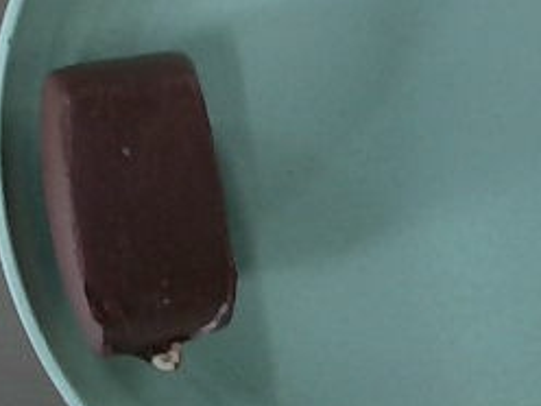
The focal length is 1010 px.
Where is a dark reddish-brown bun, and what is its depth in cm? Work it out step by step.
Position in the image: (134, 208)
Edge pixels: (113, 60), (160, 366)
Size in pixels = sqrt((160 - 113)**2 + (366 - 60)**2) = 310 px
Real size ~ 6.7 cm
Depth = focal length * real size / size in pixels = 1010 * 6.7 / 310 = 21.8 cm
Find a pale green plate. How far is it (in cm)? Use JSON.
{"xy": [487, 138], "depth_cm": 24.7}
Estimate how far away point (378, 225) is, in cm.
24.7
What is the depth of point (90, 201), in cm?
20.9
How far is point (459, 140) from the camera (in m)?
0.248
